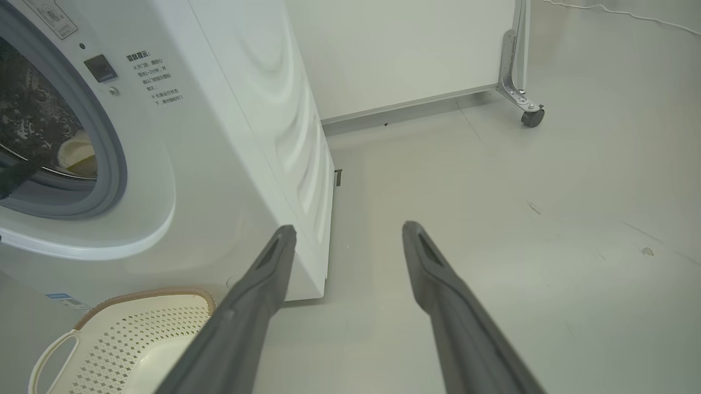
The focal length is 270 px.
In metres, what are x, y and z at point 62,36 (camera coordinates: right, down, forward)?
(-0.253, -0.140, 0.225)

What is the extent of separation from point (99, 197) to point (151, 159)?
0.391ft

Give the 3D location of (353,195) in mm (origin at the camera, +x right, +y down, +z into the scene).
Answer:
(14, 3, 739)

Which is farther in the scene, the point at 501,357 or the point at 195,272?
the point at 195,272

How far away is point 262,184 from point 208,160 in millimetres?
65

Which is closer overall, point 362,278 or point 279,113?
point 279,113

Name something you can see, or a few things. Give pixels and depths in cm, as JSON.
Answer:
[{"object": "caster wheel", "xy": [531, 116], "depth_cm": 75.7}, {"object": "basket", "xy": [148, 329], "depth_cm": 50.6}, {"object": "washing machine", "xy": [218, 136], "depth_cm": 27.5}]

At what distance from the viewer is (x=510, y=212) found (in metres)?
0.576

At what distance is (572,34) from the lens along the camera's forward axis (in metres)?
1.203

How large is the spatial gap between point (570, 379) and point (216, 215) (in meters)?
0.523

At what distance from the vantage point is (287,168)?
16.58 inches

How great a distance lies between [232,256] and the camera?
413mm

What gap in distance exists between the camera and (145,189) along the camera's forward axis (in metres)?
0.349

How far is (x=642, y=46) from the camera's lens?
97.9 centimetres

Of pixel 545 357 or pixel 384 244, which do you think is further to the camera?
pixel 384 244

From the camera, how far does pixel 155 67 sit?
0.230 m

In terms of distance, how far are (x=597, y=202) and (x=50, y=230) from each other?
3.250 ft

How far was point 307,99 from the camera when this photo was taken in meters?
0.603
